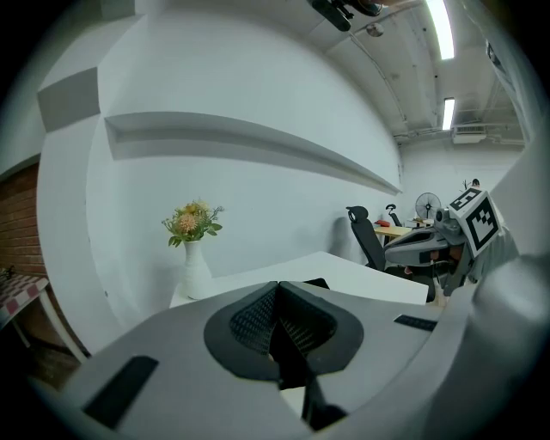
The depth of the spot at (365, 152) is 130.3 centimeters.
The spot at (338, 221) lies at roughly 125.1 centimeters from the camera.
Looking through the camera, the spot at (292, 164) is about 88.9 centimeters away.
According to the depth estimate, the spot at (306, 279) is 49.3 centimeters from the camera.
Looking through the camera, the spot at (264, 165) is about 77.6 centimeters away.
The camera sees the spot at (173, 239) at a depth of 35.0 centimeters.
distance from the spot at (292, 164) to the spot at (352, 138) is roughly 84.9 centimeters
